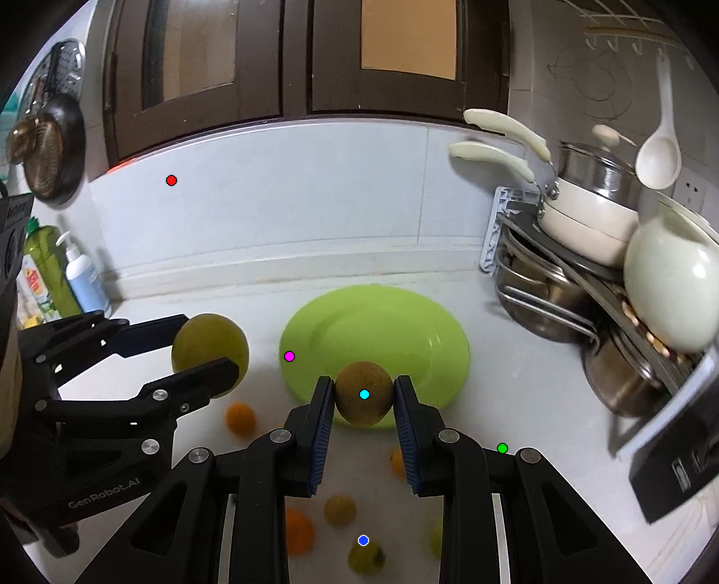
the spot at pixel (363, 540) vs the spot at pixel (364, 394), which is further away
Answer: the spot at pixel (363, 540)
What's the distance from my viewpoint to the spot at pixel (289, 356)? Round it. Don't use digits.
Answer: thirty centimetres
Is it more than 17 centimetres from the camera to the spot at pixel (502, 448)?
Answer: yes
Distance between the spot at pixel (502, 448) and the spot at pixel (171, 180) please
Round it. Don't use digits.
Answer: fifty-six centimetres
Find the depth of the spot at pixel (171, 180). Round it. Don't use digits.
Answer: thirty-two centimetres
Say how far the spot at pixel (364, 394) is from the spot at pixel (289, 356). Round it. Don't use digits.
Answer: twenty-one centimetres
